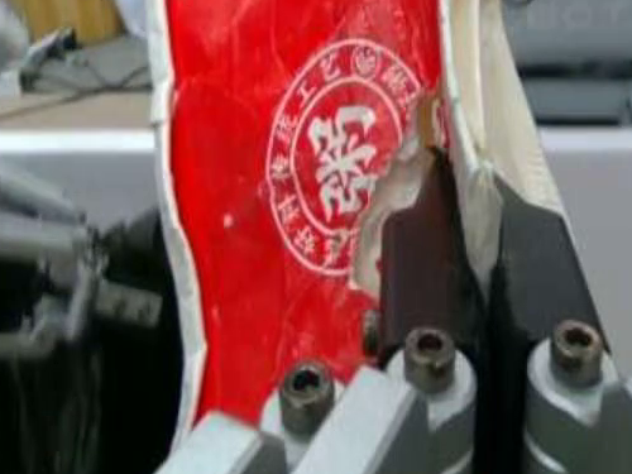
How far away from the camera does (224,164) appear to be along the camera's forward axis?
0.150m

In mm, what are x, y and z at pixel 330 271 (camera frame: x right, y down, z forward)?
(4, 6, 141)

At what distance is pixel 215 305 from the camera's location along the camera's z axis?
150 mm

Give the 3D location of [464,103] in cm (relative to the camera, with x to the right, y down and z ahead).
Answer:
(2.8, -1.9, 11.5)

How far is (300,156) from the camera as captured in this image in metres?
0.144

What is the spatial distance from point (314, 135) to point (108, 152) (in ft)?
1.177

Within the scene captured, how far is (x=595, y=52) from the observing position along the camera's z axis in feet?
3.089

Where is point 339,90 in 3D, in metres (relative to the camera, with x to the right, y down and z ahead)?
(0.006, -0.025, 0.141)

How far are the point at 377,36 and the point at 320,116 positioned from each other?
0.019 m

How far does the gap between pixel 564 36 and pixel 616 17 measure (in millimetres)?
82

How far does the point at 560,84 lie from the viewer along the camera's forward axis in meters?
0.979

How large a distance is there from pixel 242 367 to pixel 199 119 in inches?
1.78

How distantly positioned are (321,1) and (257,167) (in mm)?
33

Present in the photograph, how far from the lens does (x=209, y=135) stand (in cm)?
15.2

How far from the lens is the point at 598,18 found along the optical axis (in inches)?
35.73

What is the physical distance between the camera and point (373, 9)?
140mm

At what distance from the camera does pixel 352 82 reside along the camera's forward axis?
14.0 cm
